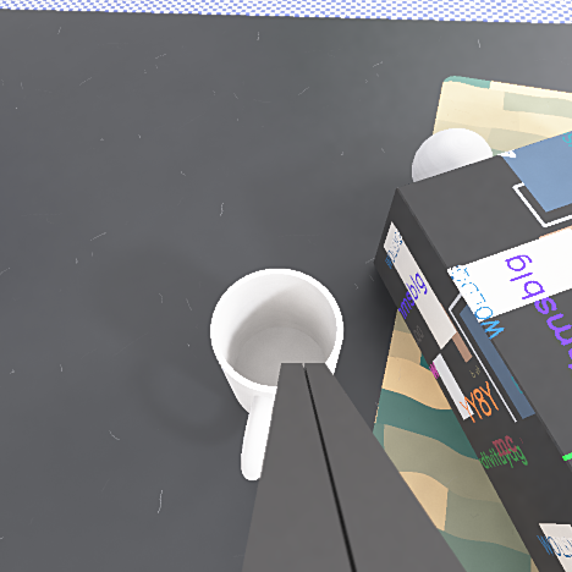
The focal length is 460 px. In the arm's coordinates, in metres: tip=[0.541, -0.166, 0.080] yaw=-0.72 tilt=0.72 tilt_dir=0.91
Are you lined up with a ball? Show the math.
Ball: at (449, 153)
Where the gripper would land if lowered vertically: (298, 453)
Offset right in the image ~ 0.106 m
Offset up in the image ~ 0.185 m
Image right, in the arm's axes = (cos(yaw), sin(yaw)) = (cos(-0.72), sin(-0.72)) = (0.752, -0.659)
Image up, in the arm's axes = (-sin(yaw), cos(yaw)) = (0.659, 0.752)
Move = offset right * image right + offset up * image up = 0.106 * (0.752, -0.659) + 0.185 * (0.659, 0.752) = (0.202, 0.069) m
Goal = tip + move = (0.541, -0.166) + (0.202, 0.069) = (0.743, -0.097) m
Length of the move = sqrt(0.202**2 + 0.069**2) = 0.213 m
Lined up (within 0.02 m)? 0.213 >= 0.02, so no
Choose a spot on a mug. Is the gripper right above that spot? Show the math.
Mug: at (269, 337)
Where the gripper would land if lowered vertically: (298, 453)
Offset right in the image ~ -0.018 m
Offset up in the image ~ 0.073 m
Image right, in the arm's axes = (cos(yaw), sin(yaw)) = (cos(-0.72), sin(-0.72)) = (0.752, -0.659)
Image up, in the arm's axes = (-sin(yaw), cos(yaw)) = (0.659, 0.752)
Move = offset right * image right + offset up * image up = -0.018 * (0.752, -0.659) + 0.073 * (0.659, 0.752) = (0.035, 0.067) m
Goal = tip + move = (0.541, -0.166) + (0.035, 0.067) = (0.576, -0.099) m
Length of the move = sqrt(0.035**2 + 0.067**2) = 0.076 m
Lined up (within 0.02 m)? 0.076 >= 0.02, so no
